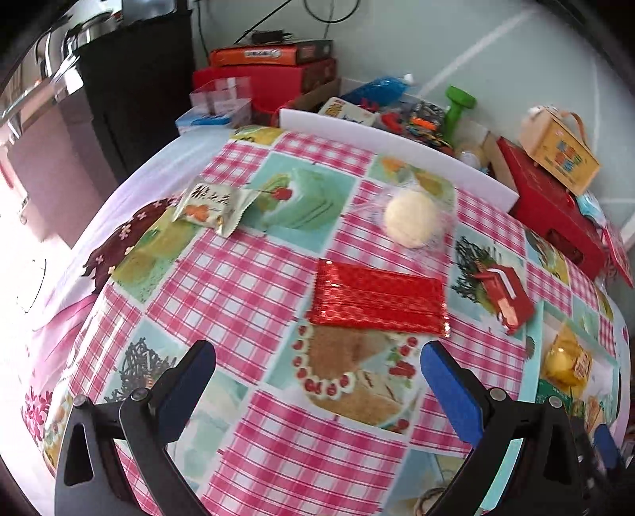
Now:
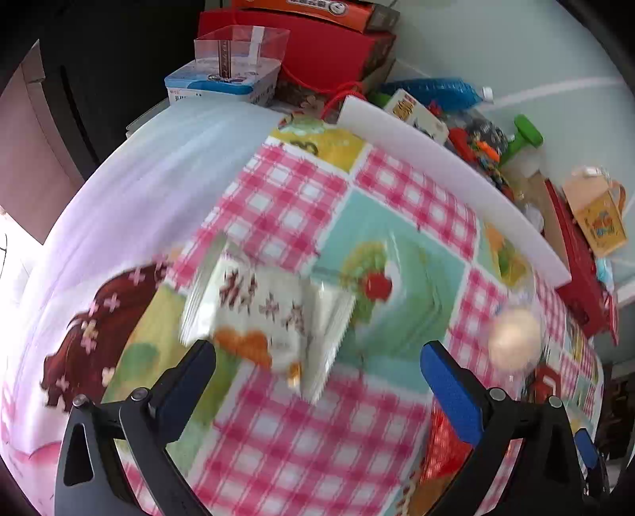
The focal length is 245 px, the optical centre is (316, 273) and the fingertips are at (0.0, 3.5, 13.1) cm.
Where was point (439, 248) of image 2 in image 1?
[331, 171]
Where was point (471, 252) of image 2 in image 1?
[362, 171]
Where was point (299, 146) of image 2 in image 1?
[244, 139]
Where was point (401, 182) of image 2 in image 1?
[305, 143]
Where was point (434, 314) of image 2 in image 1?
[326, 207]
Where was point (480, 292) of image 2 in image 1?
[373, 193]
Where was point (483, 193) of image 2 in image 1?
[383, 140]
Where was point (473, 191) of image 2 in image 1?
[375, 141]
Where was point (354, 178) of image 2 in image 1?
[273, 147]
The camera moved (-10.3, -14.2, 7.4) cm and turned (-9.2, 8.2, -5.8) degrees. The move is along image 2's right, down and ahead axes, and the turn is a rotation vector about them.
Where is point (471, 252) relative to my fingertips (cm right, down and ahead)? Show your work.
Match in image 1: (362, 171)
Lens distortion: too large to triangulate
Depth by eye ≈ 18.2 cm
Right of the camera ≈ 13.5 cm
Down from the camera ≈ -1.8 cm
From the fingertips = (right, down, depth) - fingertips = (13.5, -1.8, 18.2) - (0.0, 3.5, 13.1) = (13.5, -5.3, 5.1) cm
Is that point where the fingertips would close? no
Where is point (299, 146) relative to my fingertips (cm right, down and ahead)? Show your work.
Match in image 1: (244, 139)
Lens distortion: too large to triangulate
Depth by eye ≈ 16.9 cm
Right of the camera ≈ -1.3 cm
Down from the camera ≈ -9.7 cm
From the fingertips = (right, down, depth) - fingertips = (-1.3, -9.7, 16.9) - (0.0, 3.5, 13.1) = (-1.3, -13.2, 3.8) cm
Is that point where the fingertips would close? no
